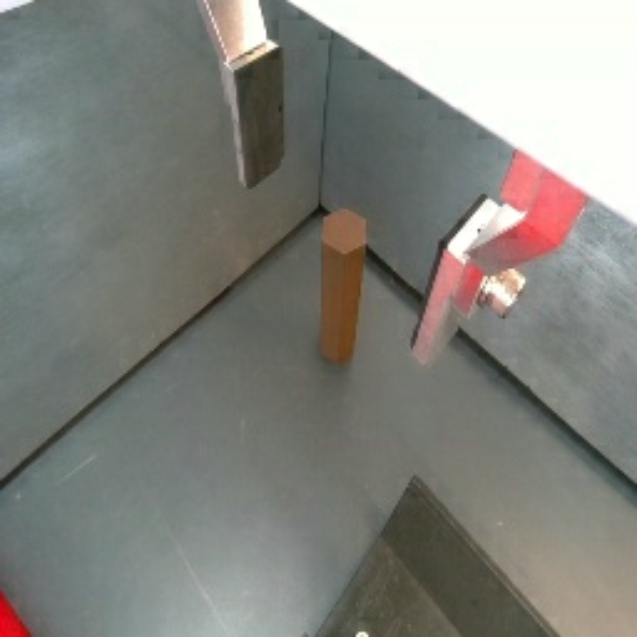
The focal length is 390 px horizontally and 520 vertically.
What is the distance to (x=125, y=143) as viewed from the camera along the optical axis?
31.0cm

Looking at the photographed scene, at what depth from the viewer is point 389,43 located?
0.080 m

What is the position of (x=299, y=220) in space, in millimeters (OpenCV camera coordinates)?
(-11, -77, 399)

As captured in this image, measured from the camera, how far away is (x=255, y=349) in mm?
338

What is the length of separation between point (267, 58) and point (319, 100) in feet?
0.908

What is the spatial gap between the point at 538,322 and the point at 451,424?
0.300 feet

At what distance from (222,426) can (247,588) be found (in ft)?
0.298

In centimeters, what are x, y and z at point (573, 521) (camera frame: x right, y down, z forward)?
(18.6, 10.6, 27.3)

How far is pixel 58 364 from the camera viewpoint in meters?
0.292

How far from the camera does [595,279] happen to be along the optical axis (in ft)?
0.944

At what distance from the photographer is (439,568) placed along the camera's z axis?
241mm

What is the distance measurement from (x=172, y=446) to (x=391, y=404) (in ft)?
0.568

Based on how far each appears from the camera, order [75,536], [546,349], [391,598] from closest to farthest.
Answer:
[391,598] < [75,536] < [546,349]

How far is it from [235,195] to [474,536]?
286mm

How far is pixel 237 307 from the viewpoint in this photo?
35.9cm

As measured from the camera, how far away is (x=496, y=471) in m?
0.290

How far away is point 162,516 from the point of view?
27.4 centimetres

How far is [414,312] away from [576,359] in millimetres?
128

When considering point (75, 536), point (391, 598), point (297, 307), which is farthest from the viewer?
point (297, 307)

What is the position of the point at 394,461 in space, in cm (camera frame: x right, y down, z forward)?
(6.3, 7.9, 29.3)

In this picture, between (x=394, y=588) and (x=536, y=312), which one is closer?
(x=394, y=588)

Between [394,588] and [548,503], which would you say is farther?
[548,503]

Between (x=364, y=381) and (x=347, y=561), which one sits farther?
(x=364, y=381)
